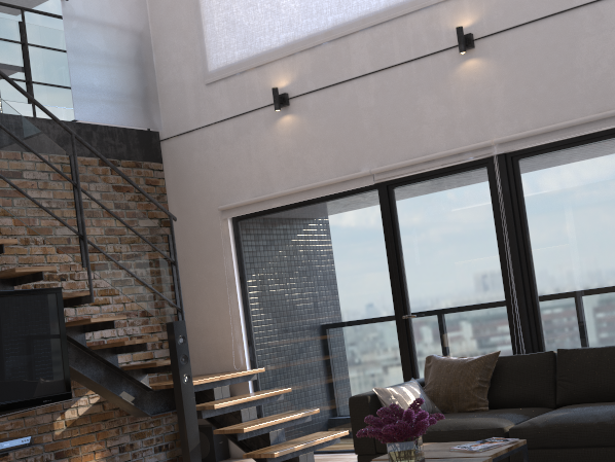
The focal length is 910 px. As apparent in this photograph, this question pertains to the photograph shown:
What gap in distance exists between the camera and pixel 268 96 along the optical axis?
24.9ft

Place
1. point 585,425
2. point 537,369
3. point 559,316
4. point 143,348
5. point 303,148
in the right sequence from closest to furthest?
point 585,425, point 537,369, point 559,316, point 143,348, point 303,148

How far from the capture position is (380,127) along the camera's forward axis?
6.90 meters

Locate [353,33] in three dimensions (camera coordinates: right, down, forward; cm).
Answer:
(36, -151, 706)

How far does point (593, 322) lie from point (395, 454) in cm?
248

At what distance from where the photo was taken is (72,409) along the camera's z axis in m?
7.23

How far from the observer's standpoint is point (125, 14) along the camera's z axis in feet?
27.1

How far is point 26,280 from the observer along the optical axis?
632 cm

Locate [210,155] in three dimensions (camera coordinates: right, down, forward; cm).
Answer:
(-83, -64, 803)

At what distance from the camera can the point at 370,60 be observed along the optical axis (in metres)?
6.95

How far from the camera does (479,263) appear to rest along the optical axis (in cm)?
646

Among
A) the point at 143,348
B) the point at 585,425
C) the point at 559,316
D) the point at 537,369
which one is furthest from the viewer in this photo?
the point at 143,348

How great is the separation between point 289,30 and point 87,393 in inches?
130

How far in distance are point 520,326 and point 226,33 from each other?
358 cm

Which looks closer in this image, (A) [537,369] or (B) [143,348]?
(A) [537,369]

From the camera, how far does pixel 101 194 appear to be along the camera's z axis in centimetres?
657

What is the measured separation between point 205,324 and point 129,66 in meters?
2.35

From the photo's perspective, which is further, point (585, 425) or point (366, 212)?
point (366, 212)

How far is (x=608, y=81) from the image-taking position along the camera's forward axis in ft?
18.9

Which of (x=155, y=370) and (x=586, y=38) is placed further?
(x=155, y=370)

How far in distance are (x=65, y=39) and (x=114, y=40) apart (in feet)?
1.66

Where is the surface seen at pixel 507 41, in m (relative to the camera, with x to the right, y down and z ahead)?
(1.38, -1.30, 6.23)

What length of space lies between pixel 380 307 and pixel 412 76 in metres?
1.75
